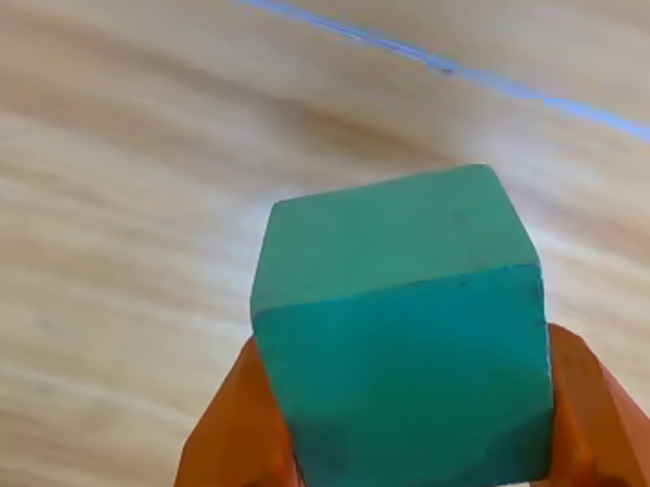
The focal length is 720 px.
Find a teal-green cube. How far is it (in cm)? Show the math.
Location: (398, 321)
Endpoints: (263, 362), (542, 316)
Apparent size = √((542 − 263)² + (362 − 316)²) = 283 px
Actual size ≈ 4.2 cm
Distance = focal length × actual size / apparent size = 720 × 4.2 / 283 = 10.7 cm
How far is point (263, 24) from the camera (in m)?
0.181
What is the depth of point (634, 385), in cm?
23.0
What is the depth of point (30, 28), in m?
0.181
